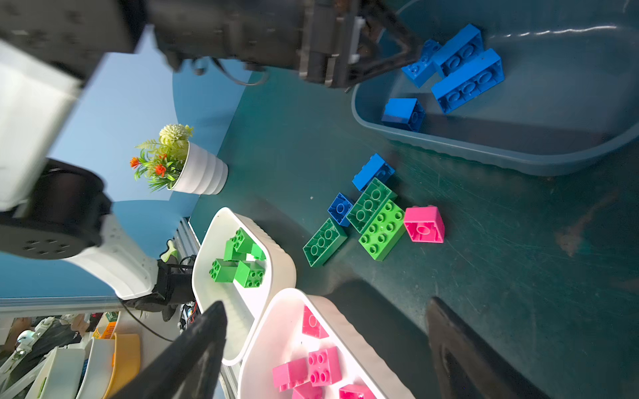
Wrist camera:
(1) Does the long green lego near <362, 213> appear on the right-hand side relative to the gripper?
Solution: Yes.
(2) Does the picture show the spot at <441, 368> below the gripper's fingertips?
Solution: Yes.
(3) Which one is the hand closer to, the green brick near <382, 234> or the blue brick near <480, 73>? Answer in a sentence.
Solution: It's the green brick that's closer.
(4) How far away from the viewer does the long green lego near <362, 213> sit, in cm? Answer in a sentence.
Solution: It's about 29.5 cm away.
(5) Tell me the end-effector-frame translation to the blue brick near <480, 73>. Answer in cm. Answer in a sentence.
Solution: The hand-frame displacement from the fingertips to the blue brick near <480, 73> is 17.2 cm to the right, 7.8 cm up and 19.9 cm forward.
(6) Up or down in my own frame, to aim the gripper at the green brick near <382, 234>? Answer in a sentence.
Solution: In the gripper's own frame, pointing straight at the green brick near <382, 234> requires the gripper to move down.
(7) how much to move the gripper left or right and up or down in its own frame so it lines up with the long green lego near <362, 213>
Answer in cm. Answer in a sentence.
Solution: It's 5.8 cm to the right and 7.8 cm down in the gripper's frame.
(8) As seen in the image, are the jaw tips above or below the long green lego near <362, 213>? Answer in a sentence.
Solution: In the image, the jaw tips are below the long green lego near <362, 213>.
